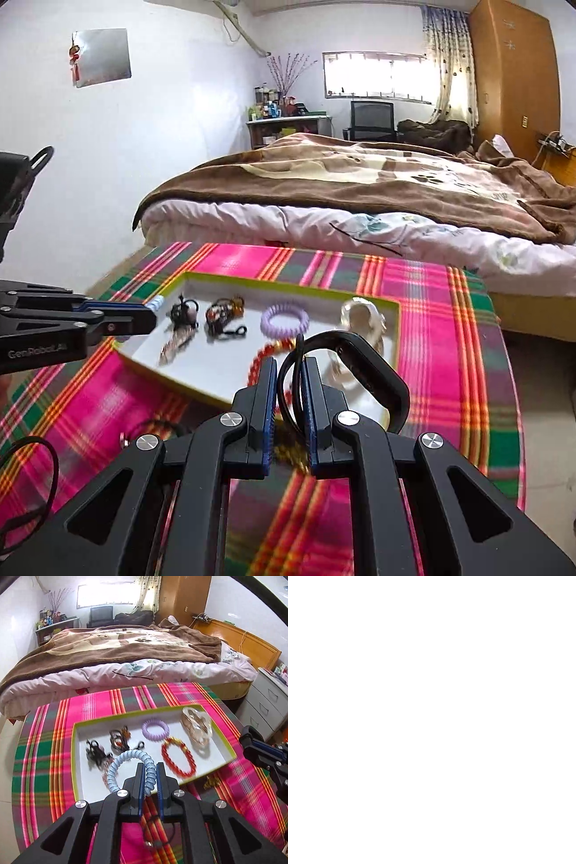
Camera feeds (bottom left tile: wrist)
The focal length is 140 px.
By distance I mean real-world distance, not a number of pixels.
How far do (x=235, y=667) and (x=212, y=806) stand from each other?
113.5cm

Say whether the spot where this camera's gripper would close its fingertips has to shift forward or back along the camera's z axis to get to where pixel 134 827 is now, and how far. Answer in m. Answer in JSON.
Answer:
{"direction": "forward", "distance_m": 0.022}

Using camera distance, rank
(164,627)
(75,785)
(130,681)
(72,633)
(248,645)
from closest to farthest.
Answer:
1. (75,785)
2. (130,681)
3. (248,645)
4. (72,633)
5. (164,627)

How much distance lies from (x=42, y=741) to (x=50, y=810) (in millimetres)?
149

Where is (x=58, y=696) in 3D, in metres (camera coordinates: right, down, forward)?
(-0.410, -0.118, 0.549)

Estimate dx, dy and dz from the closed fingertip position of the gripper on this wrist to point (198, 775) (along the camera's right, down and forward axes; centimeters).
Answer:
(7.4, 3.8, 5.1)

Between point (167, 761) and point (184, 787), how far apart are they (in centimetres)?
5.4

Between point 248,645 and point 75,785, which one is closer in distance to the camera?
point 75,785

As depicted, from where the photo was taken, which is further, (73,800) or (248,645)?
(248,645)

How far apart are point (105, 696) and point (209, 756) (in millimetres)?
286

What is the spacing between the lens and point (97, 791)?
181 millimetres

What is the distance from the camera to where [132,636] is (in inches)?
43.94

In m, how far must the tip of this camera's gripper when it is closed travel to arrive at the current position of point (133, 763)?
0.102

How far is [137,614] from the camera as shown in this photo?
1.893 meters

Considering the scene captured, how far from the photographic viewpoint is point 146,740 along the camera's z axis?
256 mm

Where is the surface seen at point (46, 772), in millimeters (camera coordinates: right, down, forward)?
(-181, 91, 189)

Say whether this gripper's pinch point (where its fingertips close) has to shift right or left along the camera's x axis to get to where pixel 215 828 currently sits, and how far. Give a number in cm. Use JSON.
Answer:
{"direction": "right", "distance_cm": 3.0}

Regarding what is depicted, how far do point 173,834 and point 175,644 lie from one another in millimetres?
1242

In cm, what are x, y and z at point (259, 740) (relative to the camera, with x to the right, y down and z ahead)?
(17.3, 2.6, 14.7)

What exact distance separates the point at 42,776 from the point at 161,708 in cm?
27.4

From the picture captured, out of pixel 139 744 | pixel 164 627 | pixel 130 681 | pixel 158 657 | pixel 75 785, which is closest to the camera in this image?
pixel 75 785

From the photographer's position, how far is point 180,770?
0.210m

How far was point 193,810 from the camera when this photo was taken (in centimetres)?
5.7

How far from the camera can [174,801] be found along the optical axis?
70mm

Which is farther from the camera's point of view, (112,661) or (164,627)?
(164,627)

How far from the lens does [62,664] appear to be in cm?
57.1

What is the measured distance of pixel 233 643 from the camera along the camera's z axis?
1.175 m
